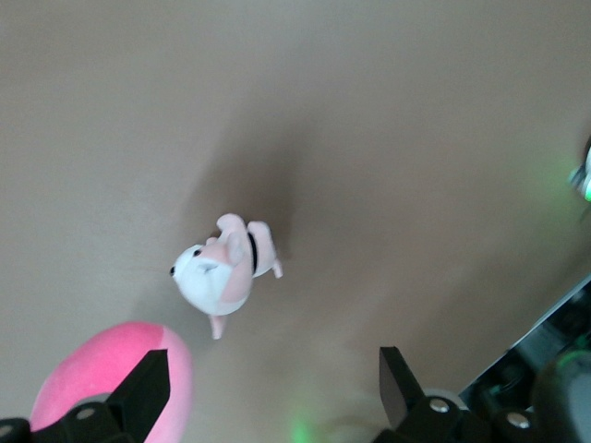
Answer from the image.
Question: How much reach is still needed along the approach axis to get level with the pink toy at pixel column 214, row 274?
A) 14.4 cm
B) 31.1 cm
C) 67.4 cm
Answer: B

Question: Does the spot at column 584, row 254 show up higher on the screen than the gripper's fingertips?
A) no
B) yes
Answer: B

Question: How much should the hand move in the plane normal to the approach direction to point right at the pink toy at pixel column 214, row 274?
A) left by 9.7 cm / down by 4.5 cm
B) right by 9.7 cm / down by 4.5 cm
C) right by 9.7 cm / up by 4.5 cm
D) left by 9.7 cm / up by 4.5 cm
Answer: A

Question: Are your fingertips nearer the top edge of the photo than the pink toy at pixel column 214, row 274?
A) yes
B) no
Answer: B

